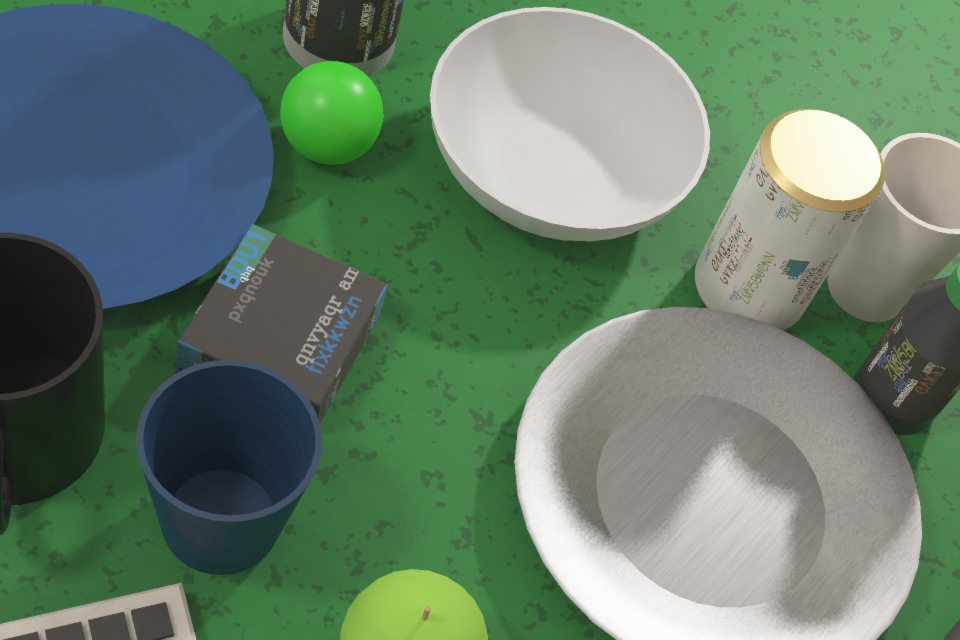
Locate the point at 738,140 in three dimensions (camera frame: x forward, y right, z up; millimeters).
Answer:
(969, 157, 109)

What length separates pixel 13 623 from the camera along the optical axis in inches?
27.94

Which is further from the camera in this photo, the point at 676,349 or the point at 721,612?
the point at 676,349

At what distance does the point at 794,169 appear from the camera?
798 mm

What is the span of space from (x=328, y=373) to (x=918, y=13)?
0.509 meters

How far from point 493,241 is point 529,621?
0.740 ft

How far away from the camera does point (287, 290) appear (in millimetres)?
815

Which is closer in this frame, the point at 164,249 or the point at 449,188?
the point at 164,249

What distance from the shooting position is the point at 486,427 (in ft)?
2.710

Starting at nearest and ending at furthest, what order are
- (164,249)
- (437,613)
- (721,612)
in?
(437,613) < (721,612) < (164,249)

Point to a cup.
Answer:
(898, 237)

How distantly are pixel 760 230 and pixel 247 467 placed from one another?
0.286 metres

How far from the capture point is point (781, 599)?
2.616 feet

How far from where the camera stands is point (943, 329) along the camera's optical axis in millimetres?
802

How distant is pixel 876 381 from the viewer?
0.854m

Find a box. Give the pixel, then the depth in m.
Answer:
[285,315], 0.807 m

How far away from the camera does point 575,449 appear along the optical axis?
818mm

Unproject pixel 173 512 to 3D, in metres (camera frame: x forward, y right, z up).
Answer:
(0.691, -0.132, -0.083)

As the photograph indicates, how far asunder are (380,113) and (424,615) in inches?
12.06
